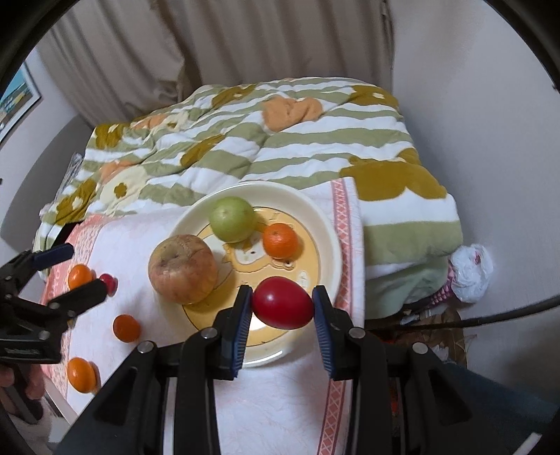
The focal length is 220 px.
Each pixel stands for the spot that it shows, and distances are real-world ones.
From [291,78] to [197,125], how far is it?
55.8 cm

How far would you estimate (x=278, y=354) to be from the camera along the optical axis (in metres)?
0.154

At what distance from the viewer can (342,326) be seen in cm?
8.1

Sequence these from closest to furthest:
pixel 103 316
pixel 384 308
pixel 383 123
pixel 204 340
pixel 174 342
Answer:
pixel 204 340 < pixel 174 342 < pixel 103 316 < pixel 384 308 < pixel 383 123

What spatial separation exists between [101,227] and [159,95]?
3.766 ft

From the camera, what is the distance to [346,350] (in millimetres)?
69

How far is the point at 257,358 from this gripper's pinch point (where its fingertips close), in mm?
70

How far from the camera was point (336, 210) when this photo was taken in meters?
0.250

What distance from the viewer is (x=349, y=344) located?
0.231 feet

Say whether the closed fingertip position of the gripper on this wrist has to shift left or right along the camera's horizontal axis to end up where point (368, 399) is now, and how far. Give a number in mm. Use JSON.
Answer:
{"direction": "right", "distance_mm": 23}

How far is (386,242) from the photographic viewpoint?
35.2 cm

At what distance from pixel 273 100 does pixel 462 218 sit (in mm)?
786

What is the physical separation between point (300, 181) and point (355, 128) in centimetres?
31.3

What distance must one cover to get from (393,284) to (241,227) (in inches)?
14.79

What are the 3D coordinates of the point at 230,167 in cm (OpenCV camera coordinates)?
(-14.0, -20.0, 57.2)

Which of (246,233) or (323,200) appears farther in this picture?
(323,200)

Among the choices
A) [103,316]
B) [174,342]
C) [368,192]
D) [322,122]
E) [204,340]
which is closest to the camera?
[204,340]

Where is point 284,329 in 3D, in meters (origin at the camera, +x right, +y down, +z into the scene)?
(0.002, 0.048, 0.109)

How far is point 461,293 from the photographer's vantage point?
40.9cm

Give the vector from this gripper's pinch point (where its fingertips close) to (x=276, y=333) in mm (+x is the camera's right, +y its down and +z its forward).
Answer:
(-5, 52, 59)

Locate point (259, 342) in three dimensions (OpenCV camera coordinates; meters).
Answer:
(-0.020, 0.098, 0.187)

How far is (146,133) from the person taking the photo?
2.704 feet

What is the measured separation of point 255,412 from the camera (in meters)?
0.157

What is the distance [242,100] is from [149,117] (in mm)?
544

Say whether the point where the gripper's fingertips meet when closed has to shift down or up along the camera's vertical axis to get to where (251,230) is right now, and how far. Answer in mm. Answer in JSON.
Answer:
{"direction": "up", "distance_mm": 46}

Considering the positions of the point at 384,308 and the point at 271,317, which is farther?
the point at 384,308

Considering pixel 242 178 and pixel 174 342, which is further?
pixel 242 178
